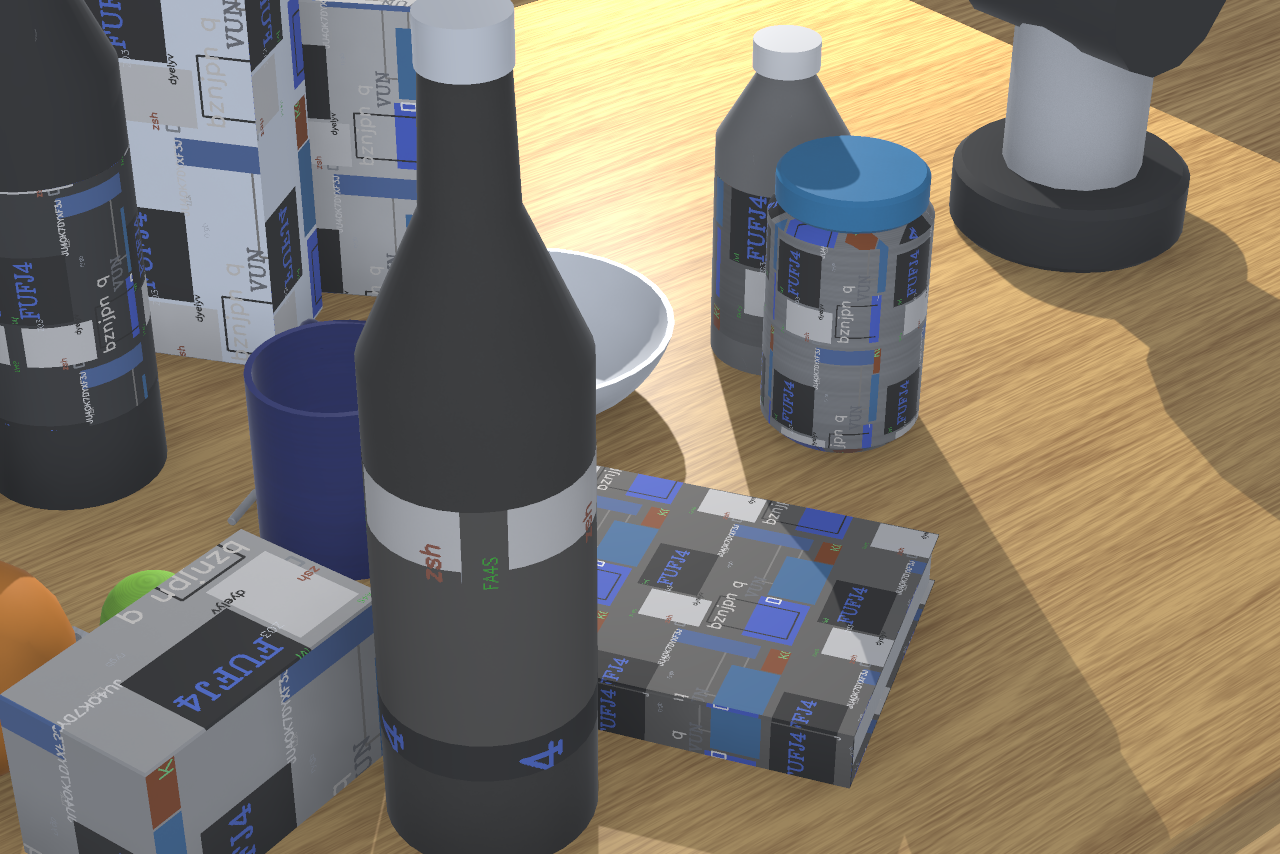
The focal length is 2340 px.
Input: From where this photo was taken, how far away is the bottle at [479, 479]? No need to be exact.
Output: about 72 centimeters
Input: Distance to the jar at [846, 293] exceeds distance to the box at [200, 712] by how much? No need to be exact.
Output: about 21 centimeters
Input: What distance separates the spot at pixel [751, 483] from the camera? No need to be exact.
Output: about 101 centimeters
